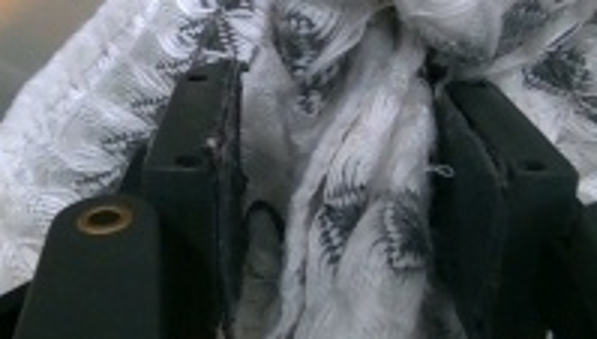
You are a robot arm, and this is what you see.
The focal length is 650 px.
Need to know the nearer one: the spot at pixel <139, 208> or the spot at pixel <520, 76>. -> the spot at pixel <139, 208>
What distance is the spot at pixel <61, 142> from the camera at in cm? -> approximately 9.7 centimetres
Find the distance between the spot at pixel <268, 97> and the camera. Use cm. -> approximately 9.6 centimetres
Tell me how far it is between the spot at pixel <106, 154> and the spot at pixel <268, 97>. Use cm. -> approximately 2.6 centimetres
